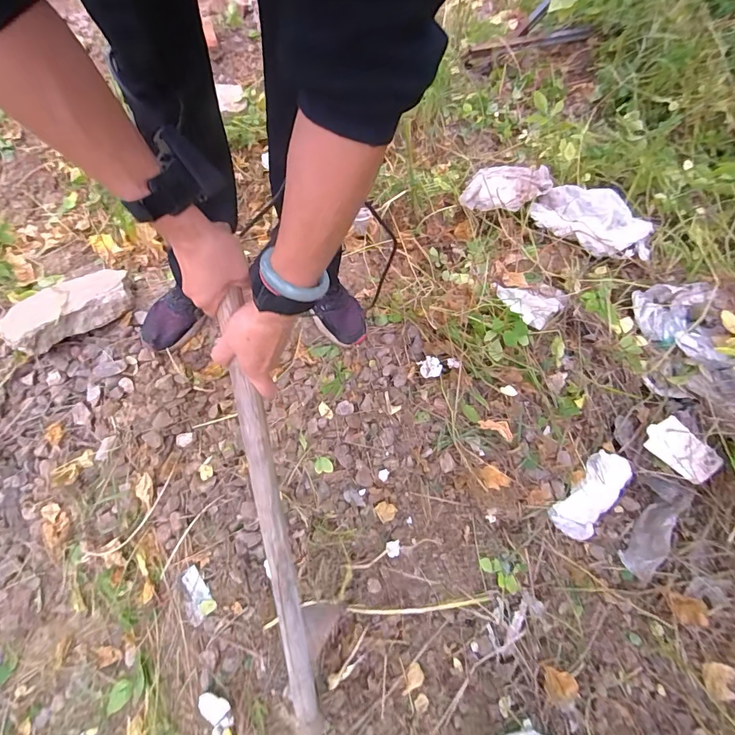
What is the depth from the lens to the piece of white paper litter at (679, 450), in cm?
73.3
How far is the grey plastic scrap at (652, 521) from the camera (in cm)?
74.3
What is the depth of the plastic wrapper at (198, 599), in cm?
68.9
